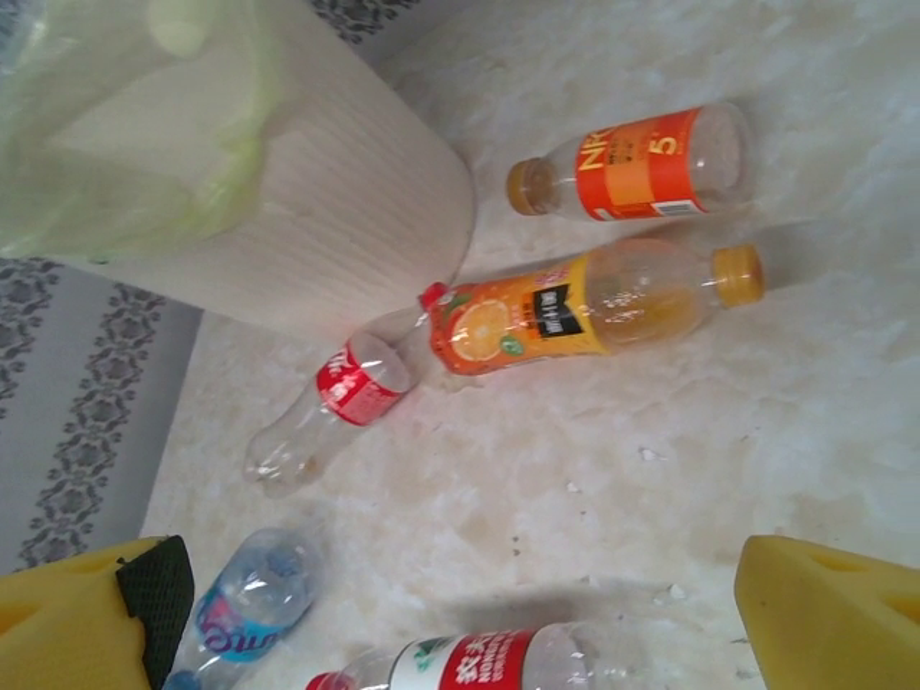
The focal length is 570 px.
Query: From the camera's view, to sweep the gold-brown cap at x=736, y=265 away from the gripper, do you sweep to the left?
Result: No
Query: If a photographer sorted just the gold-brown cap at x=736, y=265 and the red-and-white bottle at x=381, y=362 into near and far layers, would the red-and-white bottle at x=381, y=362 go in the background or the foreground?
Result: The background
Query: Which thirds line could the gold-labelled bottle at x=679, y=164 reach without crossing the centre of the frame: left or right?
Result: Right
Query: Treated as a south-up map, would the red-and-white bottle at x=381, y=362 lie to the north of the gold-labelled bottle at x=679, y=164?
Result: Yes
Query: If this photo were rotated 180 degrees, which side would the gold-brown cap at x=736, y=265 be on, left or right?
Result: Left
